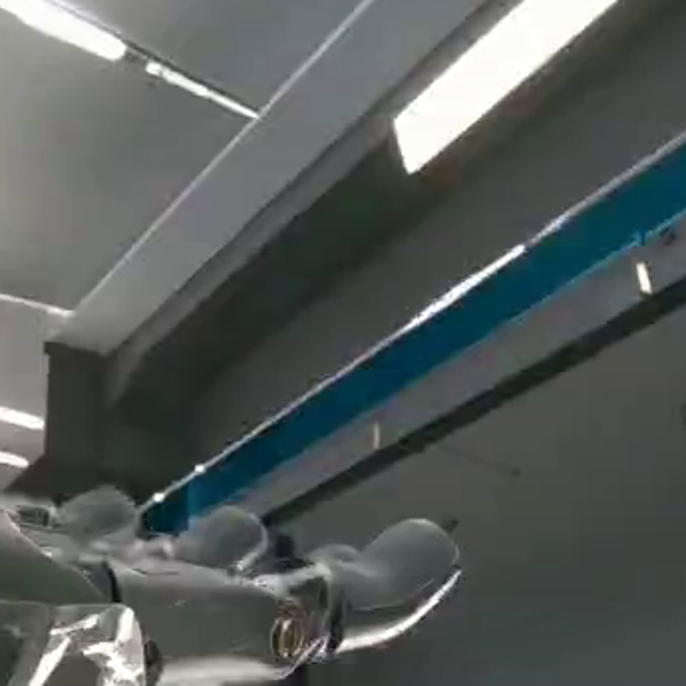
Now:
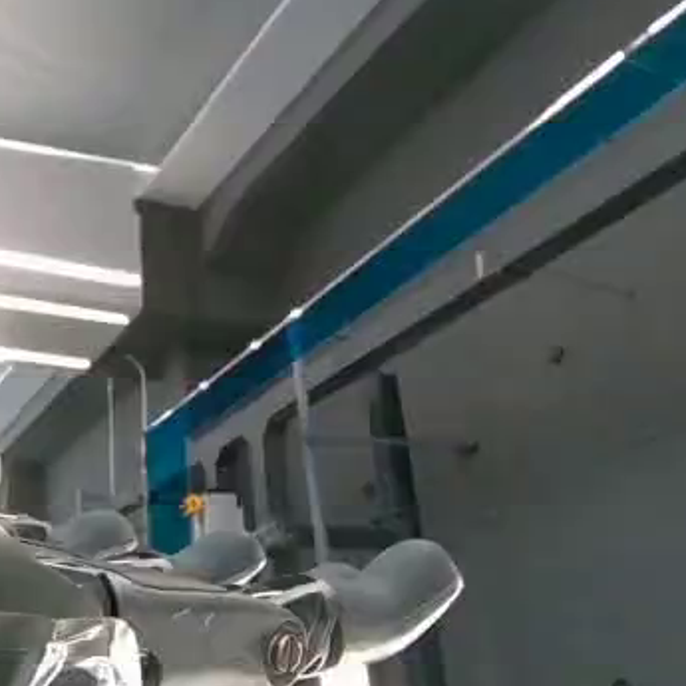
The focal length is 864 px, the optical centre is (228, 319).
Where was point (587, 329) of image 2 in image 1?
[476, 504]
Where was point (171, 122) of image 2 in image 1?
[90, 269]
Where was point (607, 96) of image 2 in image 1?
[496, 291]
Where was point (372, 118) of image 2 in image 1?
[283, 284]
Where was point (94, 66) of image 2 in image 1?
[18, 210]
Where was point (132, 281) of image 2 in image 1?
[34, 423]
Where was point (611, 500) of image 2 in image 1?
[495, 680]
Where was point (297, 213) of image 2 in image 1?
[205, 368]
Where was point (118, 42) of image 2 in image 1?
[44, 191]
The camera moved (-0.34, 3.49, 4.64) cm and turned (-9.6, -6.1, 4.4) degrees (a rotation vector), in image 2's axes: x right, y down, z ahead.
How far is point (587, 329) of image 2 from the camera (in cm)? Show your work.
Match in image 1: (476, 504)
Lens distortion: small
Corrected for the turn = (476, 504) rotated by (9.6, 6.1, -4.4) degrees = (581, 337)
Disparity in y = 337 - 329 = 8 px, too small to triangulate
Depth: about 318.6 cm
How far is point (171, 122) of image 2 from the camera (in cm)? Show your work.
Match in image 1: (90, 269)
Lens distortion: small
Corrected for the turn = (90, 269) rotated by (9.6, 6.1, -4.4) degrees = (172, 130)
Disparity in y = 130 - 122 = 8 px, too small to triangulate
Depth: about 441.3 cm
